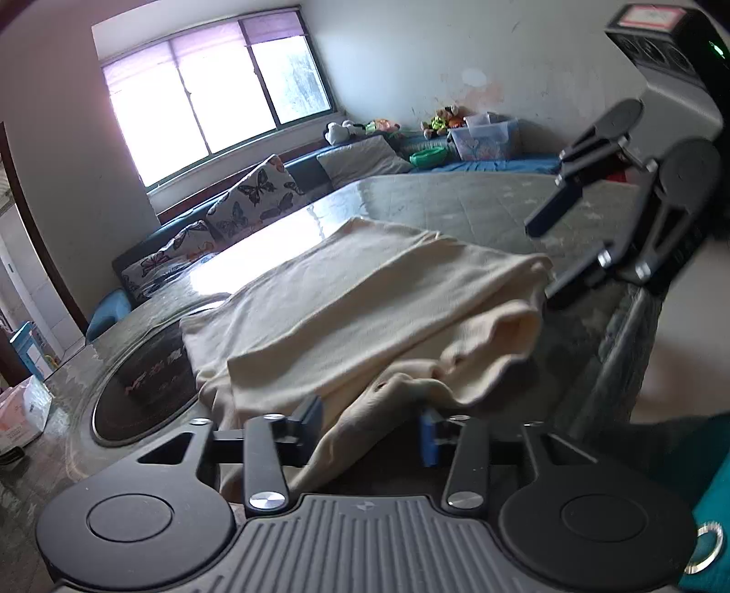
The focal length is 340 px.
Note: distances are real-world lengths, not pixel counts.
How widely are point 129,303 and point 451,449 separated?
1.94 metres

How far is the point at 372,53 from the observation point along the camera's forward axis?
7.328 feet

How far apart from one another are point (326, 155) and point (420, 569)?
2490 millimetres

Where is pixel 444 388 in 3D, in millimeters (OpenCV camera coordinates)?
(33, 29, 145)

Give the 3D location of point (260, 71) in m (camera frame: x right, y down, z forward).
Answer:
(-1.004, -2.337, 2.430)

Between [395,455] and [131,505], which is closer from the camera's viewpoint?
[131,505]

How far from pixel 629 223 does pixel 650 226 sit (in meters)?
0.01

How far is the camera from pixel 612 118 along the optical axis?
154 mm

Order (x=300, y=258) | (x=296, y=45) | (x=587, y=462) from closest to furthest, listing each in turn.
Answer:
(x=587, y=462)
(x=300, y=258)
(x=296, y=45)

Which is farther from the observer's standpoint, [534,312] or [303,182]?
[303,182]

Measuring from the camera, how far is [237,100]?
2436 mm

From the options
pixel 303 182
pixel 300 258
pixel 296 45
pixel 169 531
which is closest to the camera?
pixel 169 531

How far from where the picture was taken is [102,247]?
1611 millimetres

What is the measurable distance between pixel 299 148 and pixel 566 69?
220.4 cm

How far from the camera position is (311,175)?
7.234ft

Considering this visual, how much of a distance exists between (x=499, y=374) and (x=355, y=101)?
335.3 centimetres

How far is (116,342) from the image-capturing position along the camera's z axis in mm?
459

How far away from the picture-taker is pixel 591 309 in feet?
0.64

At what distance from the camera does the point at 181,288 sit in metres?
0.55

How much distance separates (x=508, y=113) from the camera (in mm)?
1809

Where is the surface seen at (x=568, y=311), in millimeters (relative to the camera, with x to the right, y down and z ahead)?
(135, -7, 201)

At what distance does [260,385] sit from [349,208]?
1.506 feet

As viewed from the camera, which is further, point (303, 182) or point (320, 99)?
point (320, 99)
